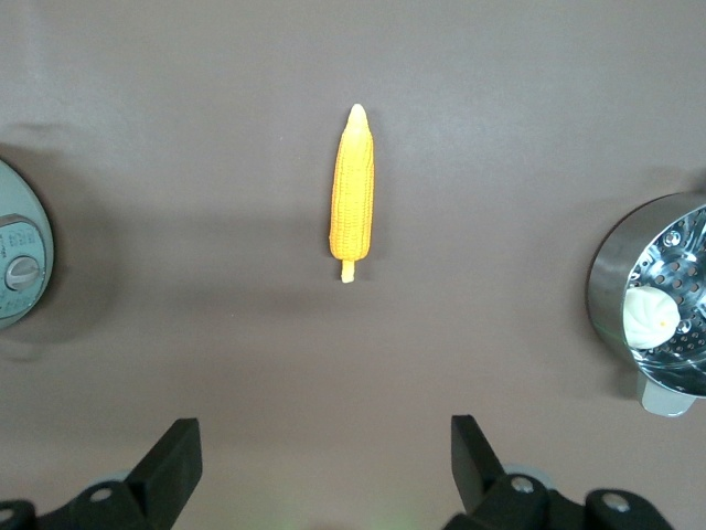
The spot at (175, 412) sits 60.4 cm from the camera.
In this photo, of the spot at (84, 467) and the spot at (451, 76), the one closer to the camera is the spot at (451, 76).
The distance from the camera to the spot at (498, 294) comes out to 55.2 cm.
